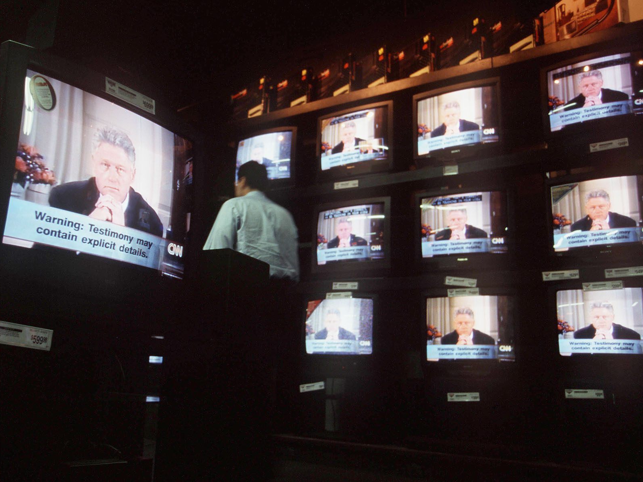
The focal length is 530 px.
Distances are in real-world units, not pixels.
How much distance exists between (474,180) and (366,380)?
1.31 meters

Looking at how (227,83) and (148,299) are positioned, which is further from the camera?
(227,83)

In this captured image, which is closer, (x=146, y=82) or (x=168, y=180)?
(x=168, y=180)

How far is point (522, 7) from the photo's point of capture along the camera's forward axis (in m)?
3.67

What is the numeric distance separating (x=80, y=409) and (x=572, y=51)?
2857mm

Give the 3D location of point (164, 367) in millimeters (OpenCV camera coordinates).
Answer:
(-420, 339, 1416)

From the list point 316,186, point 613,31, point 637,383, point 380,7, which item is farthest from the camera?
point 380,7

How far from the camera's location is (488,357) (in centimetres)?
254

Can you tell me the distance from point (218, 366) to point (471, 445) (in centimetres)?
145

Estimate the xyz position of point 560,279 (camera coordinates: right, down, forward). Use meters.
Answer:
(1.15, 0.19, 2.54)

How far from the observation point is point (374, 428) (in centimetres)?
274

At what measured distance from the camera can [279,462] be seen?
2.56m

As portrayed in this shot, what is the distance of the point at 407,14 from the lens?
13.7 ft

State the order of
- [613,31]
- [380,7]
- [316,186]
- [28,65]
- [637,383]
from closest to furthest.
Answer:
1. [28,65]
2. [637,383]
3. [613,31]
4. [316,186]
5. [380,7]

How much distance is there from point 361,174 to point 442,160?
475 mm

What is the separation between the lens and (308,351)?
293cm

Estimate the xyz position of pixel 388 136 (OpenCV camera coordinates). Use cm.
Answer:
(38, -60, 303)

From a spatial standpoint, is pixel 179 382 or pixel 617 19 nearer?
pixel 179 382

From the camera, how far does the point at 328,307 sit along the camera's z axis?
116 inches

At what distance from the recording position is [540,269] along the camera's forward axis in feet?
8.68

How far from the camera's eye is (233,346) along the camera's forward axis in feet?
4.82

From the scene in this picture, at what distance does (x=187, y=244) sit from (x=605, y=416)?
189 centimetres

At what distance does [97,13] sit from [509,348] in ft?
7.17
